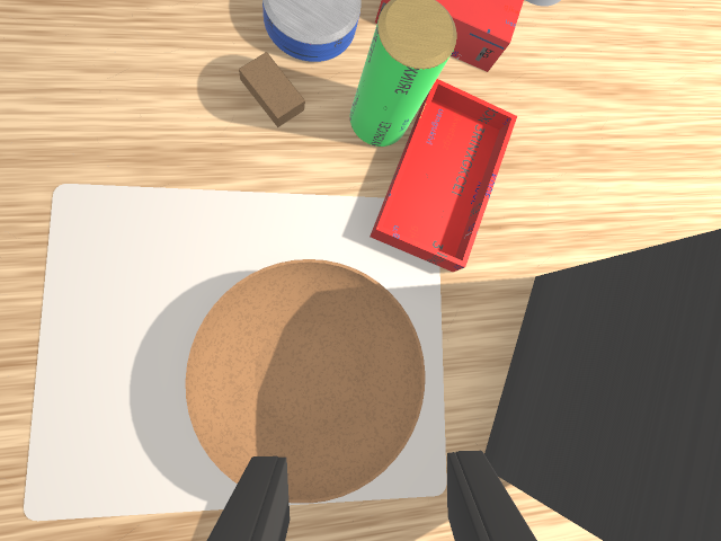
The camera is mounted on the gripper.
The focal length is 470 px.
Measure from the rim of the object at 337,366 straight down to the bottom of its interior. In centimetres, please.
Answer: 4
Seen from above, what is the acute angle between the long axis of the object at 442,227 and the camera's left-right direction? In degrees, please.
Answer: 69
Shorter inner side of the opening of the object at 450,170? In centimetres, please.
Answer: 7
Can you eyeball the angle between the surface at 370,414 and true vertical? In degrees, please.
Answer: 54
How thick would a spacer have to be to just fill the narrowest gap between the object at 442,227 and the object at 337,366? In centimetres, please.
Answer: 4
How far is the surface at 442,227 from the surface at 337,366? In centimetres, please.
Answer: 15
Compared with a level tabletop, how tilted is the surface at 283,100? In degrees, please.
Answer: 0
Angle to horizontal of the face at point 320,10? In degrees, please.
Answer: 0
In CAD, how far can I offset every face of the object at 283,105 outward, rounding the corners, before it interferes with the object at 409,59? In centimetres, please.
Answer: 4
